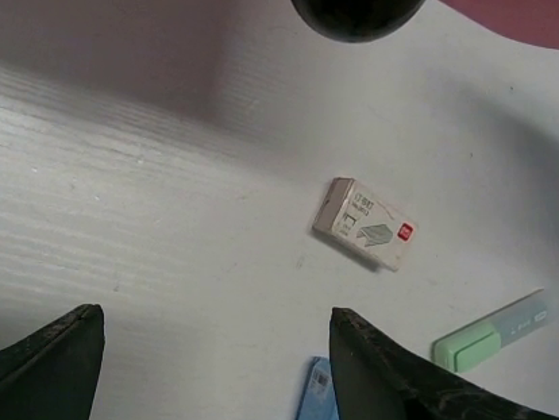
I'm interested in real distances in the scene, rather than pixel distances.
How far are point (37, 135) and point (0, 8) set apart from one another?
48mm

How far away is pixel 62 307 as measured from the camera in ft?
0.71

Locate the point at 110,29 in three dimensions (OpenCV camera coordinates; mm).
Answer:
(-70, -75, 221)

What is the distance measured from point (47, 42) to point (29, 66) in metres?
0.01

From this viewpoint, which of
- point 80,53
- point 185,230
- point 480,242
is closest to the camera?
point 80,53

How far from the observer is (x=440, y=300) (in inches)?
13.43

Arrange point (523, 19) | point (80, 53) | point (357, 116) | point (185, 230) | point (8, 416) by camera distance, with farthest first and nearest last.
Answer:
point (357, 116), point (185, 230), point (80, 53), point (523, 19), point (8, 416)

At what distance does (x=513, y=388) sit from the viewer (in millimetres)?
391

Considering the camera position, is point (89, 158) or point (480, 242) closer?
point (89, 158)

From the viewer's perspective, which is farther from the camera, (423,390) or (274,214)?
(274,214)

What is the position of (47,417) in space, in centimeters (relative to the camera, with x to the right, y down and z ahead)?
(-4.7, 4.2, 10.0)

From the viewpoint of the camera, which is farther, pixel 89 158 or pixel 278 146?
pixel 278 146

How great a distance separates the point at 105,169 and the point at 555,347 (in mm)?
365

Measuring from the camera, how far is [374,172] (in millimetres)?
303

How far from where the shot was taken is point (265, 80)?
0.26 m

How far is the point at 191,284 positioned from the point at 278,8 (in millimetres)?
138

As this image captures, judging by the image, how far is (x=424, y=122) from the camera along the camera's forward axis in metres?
0.32

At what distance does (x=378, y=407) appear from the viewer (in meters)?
0.10

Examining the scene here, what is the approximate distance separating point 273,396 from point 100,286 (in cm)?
11.4

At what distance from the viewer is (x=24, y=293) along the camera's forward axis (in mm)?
208

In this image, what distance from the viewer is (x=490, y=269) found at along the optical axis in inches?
14.35

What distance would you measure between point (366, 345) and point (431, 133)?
0.24 metres

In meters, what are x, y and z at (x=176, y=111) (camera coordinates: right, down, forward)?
(-0.046, -0.044, 0.239)
